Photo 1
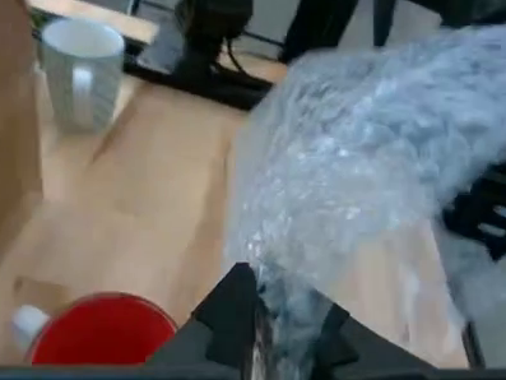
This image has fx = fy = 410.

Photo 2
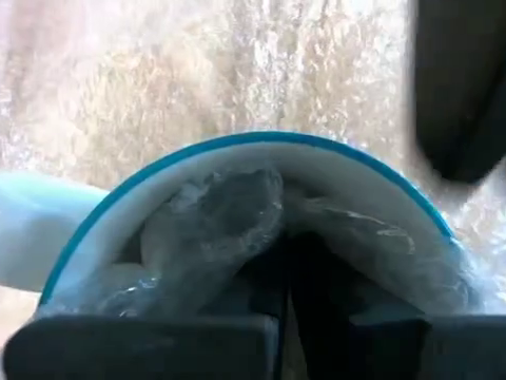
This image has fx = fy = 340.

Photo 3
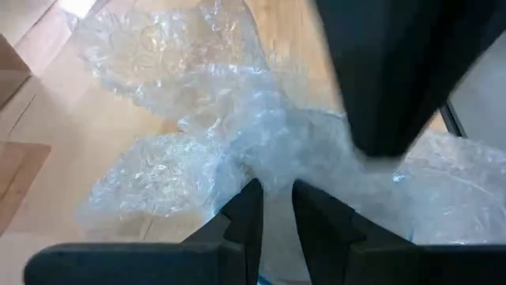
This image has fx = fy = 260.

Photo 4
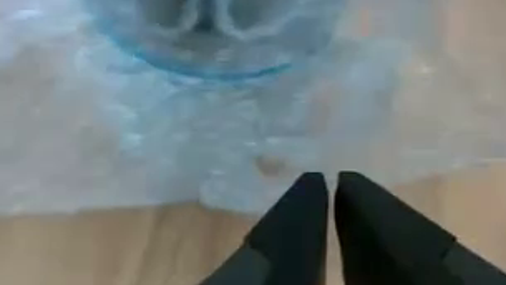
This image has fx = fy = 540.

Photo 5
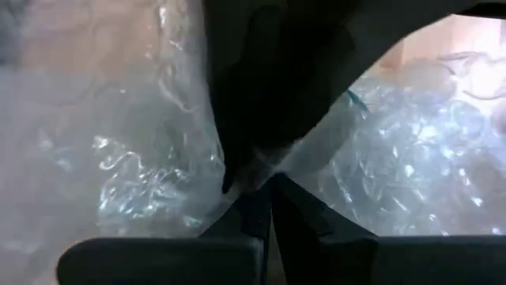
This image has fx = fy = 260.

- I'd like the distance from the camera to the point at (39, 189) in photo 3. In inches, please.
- It's 7.6 in away.
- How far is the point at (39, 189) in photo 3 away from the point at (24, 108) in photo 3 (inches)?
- That's roughly 3.3 in.
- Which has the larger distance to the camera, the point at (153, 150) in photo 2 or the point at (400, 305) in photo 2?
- I'd go with the point at (153, 150) in photo 2.
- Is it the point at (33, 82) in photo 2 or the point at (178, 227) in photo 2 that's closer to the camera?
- The closer one is the point at (178, 227) in photo 2.
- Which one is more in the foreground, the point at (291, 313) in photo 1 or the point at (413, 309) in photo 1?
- The point at (291, 313) in photo 1 is nearer.
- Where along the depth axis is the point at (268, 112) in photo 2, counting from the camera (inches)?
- Approximately 5.8 in.
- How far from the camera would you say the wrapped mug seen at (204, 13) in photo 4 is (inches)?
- Looks like 7.5 in.
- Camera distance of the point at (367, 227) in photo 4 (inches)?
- Its depth is about 3.2 in.
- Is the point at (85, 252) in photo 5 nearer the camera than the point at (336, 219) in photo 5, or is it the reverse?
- It's the point at (85, 252) in photo 5.
